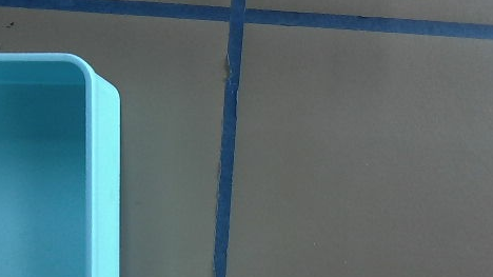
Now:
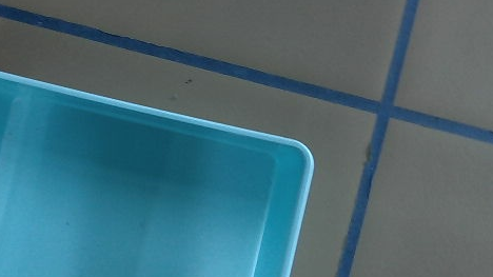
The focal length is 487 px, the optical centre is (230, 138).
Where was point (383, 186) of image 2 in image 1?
[251, 101]
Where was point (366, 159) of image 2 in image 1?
[226, 75]
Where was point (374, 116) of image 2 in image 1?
[226, 24]
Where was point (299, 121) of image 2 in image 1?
[144, 46]
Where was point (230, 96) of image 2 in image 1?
[60, 32]
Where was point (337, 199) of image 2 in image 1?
[203, 125]
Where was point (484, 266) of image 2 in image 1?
[377, 168]
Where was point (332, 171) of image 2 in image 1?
[191, 95]
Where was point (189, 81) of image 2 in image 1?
[11, 24]
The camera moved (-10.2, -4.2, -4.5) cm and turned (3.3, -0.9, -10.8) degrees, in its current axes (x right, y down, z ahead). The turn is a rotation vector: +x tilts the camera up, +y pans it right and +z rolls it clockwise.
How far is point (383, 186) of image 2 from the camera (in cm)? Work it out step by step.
In image 1: (251, 101)
Lens distortion: small
Corrected for the turn = (251, 101) rotated by (-3.3, 0.9, 10.8) degrees = (262, 134)
Disparity in x = 262 - 383 = -121 px
Pixels from centre = 262 - 230 = 32 px
Depth = (focal length * move right - pixels from centre * move ahead) / disparity = (487 * (-10.2) - 32 * (-4.5)) / (-121) = (-4967.4 - (-144)) / (-121) = -4823.4 / (-121) = 39.9 cm
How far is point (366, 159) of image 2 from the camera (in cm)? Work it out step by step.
In image 1: (226, 75)
Lens distortion: small
Corrected for the turn = (226, 75) rotated by (-3.3, 0.9, 10.8) degrees = (243, 104)
Disparity in x = 243 - 366 = -123 px
Pixels from centre = 243 - 230 = 13 px
Depth = (focal length * move right - pixels from centre * move ahead) / disparity = (487 * (-10.2) - 13 * (-4.5)) / (-123) = (-4967.4 - (-58.5)) / (-123) = -4908.9 / (-123) = 39.9 cm
